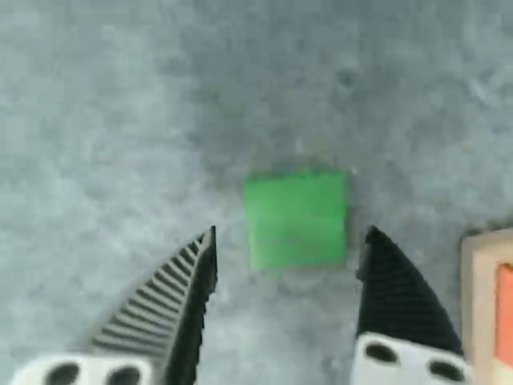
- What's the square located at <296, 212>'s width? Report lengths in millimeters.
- 39 mm
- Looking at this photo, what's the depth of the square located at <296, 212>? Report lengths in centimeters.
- 14.4 cm
